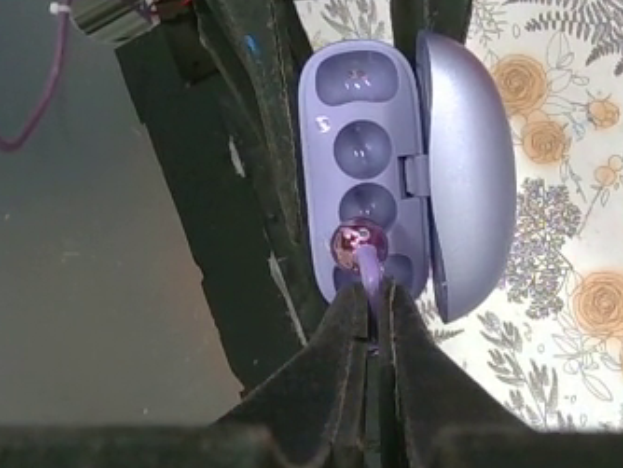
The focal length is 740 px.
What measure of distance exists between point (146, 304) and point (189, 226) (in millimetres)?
63

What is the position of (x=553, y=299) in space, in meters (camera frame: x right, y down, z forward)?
(0.146, 0.040, 0.435)

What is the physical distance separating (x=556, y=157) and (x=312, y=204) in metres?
0.314

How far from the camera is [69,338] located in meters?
0.548

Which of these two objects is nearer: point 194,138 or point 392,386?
point 392,386

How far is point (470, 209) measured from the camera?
0.475 ft

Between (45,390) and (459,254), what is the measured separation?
471 millimetres

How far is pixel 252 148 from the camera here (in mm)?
513

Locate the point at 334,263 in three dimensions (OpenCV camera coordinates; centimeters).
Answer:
(0.6, 0.7, 16.7)

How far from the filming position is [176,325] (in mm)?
520

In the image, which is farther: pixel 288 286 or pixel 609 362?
pixel 288 286

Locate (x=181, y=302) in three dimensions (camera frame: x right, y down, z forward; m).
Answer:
(-0.088, 0.047, 0.520)

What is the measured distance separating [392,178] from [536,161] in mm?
308

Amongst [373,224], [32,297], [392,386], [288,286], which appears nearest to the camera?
[392,386]

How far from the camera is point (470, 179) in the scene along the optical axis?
0.143 m

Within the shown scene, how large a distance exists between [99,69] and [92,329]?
192 mm

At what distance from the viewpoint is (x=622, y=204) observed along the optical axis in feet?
1.396

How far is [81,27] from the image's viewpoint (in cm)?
57.1

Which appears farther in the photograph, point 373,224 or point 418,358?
point 373,224

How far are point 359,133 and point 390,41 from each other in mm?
339

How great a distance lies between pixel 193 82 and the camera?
532 mm

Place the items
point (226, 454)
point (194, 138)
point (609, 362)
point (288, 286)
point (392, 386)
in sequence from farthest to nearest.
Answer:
point (194, 138) → point (288, 286) → point (609, 362) → point (392, 386) → point (226, 454)

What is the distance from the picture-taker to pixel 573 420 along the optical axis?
425 millimetres
